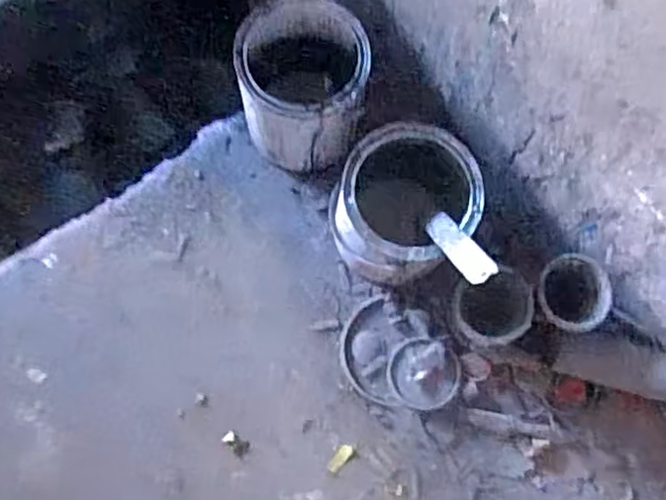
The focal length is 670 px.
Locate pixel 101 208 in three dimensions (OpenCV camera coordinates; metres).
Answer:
(-0.345, -0.062, 1.004)

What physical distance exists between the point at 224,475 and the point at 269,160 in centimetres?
45.0

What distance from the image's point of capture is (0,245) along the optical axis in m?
1.265

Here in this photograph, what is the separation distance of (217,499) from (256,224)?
15.07 inches

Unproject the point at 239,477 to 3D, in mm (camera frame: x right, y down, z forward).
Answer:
(-126, 309, 924)

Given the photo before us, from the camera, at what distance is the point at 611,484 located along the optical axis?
934 mm

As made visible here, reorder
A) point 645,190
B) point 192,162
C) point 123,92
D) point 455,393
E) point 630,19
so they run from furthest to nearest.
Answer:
point 123,92 > point 192,162 > point 455,393 > point 645,190 > point 630,19

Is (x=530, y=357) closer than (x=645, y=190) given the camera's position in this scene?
No

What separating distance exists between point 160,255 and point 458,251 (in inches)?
18.24

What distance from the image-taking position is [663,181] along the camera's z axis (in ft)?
2.251

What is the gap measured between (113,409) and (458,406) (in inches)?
18.87

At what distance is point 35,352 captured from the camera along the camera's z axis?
0.958 meters

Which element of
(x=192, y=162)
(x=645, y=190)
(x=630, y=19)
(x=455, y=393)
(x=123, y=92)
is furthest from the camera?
(x=123, y=92)

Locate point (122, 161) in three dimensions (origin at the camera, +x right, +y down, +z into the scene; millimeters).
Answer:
(-407, -170, 1299)

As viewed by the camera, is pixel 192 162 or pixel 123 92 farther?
pixel 123 92

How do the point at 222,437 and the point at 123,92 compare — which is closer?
the point at 222,437

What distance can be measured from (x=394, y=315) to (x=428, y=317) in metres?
0.050

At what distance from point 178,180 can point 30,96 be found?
1.332 ft

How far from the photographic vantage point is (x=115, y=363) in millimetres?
959

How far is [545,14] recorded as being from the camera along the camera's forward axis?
25.84 inches

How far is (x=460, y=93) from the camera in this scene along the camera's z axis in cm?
92.5

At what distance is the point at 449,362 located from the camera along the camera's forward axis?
3.008 ft

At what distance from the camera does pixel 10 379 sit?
0.950 metres
